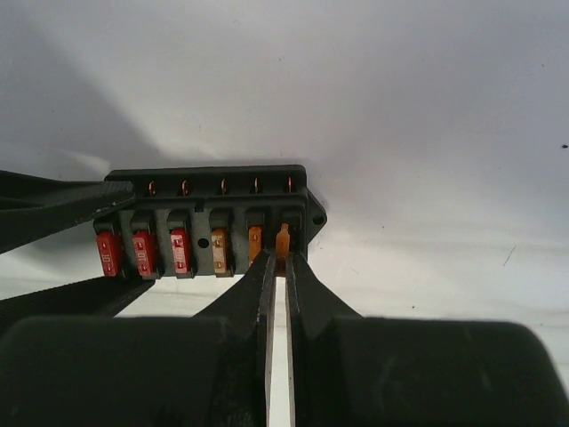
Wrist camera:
Query: Between the point at (200, 50) and the point at (433, 232), which is further from where the shot was taken?
[A] the point at (433, 232)
[B] the point at (200, 50)
Result: [A]
Query: Using depth, how far is the point at (433, 232) from the point at (231, 86)?
[A] 7 cm
[B] 13 cm
Result: [B]
Query: which is deeper the point at (498, 234) or the point at (181, 267)
[A] the point at (181, 267)
[B] the point at (498, 234)
Result: [B]
Query: does the camera sit more than 11 cm from the point at (4, 102)
[A] No
[B] Yes
Result: [B]
Query: Is the point at (231, 86) out past 20 cm from the camera?
[A] No
[B] Yes
Result: [A]
